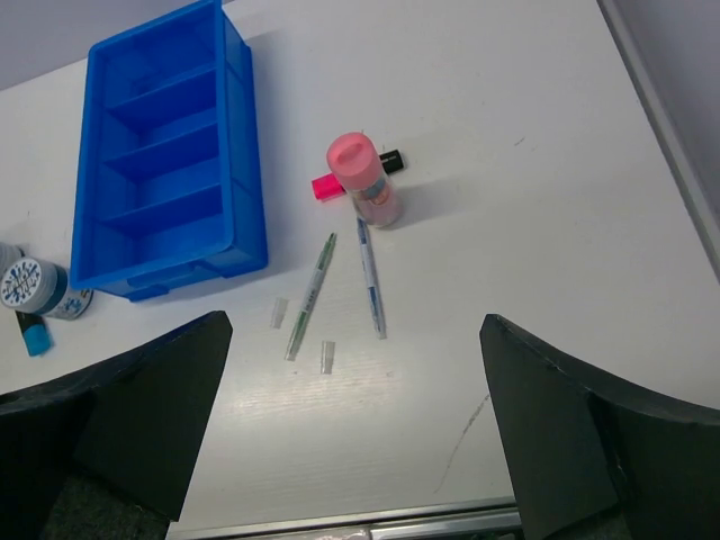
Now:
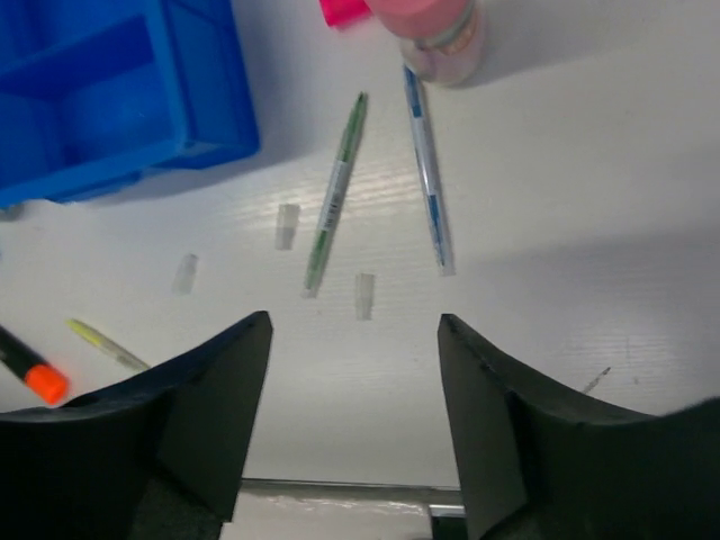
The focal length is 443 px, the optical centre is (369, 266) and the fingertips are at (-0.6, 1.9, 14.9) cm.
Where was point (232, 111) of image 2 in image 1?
[255, 240]
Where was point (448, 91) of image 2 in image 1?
[382, 231]
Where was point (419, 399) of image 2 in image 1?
[363, 434]
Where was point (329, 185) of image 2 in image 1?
[309, 283]
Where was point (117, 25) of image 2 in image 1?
[201, 191]
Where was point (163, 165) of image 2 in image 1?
[208, 268]
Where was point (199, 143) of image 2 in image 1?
[236, 249]
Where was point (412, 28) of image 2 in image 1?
[354, 184]
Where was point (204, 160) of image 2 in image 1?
[231, 271]
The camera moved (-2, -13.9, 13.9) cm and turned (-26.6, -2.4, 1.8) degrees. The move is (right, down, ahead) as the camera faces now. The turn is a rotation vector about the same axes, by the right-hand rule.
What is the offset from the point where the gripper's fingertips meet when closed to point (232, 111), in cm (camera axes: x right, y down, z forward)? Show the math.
In image 1: (255, 240)
Lens distortion: small
Corrected for the turn = (255, 240) rotated by (26.6, 2.4, -1.8) degrees = (255, 16)
Shift in y = 16 - 111 = -95 px
Pixels from centre = 16 - 266 = -250 px
Depth = (focal length · move down - pixels from centre · move ahead) / shift = (443 · (-13.9) - (-250) · 13.9) / (-95) = (-6157.7 - (-3475)) / (-95) = -2682.7 / (-95) = 28.2 cm
Right of the camera = (x - centre x) · depth / focal length = (232 - 369) · 28.2 / 443 = -8.7 cm
Down from the camera = (y - centre y) · depth / focal length = (111 - 266) · 28.2 / 443 = -9.9 cm
Offset = (right, down, depth) - fingertips = (-8.7, -9.9, 28.2) - (-0.6, 1.9, 14.9) = (-8.1, -11.8, 13.3) cm
Is that point where the fingertips would close? no
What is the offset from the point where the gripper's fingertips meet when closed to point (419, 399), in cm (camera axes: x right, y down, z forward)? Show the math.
In image 1: (363, 434)
Lens distortion: small
Corrected for the turn = (363, 434) rotated by (26.6, 2.4, -1.8) degrees = (383, 221)
Shift in y = 221 - 399 = -178 px
Pixels from centre = 221 - 266 = -45 px
Depth = (focal length · move down - pixels from centre · move ahead) / shift = (443 · (-13.9) - (-45) · 13.9) / (-178) = (-6157.7 - (-625.5)) / (-178) = -5532.2 / (-178) = 31.1 cm
Right of the camera = (x - centre x) · depth / focal length = (419 - 369) · 31.1 / 443 = 3.5 cm
Down from the camera = (y - centre y) · depth / focal length = (399 - 266) · 31.1 / 443 = 9.3 cm
Offset = (right, down, depth) - fingertips = (3.5, 9.3, 31.1) - (-0.6, 1.9, 14.9) = (4.1, 7.4, 16.2) cm
Is that point where the fingertips would close? no
